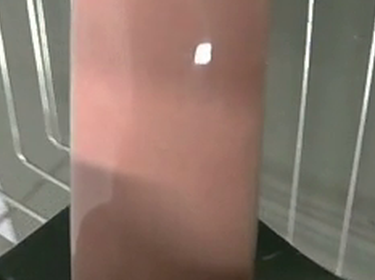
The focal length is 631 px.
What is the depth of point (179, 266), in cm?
6.2
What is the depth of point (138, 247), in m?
0.062
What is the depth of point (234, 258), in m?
0.063
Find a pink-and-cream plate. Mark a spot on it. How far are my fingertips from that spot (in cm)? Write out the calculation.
Where the fingertips would meet: pixel (160, 162), depth ~ 14.9 cm
Pink-and-cream plate: pixel (172, 16), depth ~ 5.9 cm
Ahead = object depth - fingertip depth = 5.9 - 14.9 = -9.0 cm
Right of the fingertips ~ 0.1 cm
Down from the fingertips ~ -2.5 cm
Total distance = sqrt(ahead**2 + right**2 + down**2) = sqrt((-9.0)**2 + 0.1**2 + (-2.5)**2) = 9.3 cm
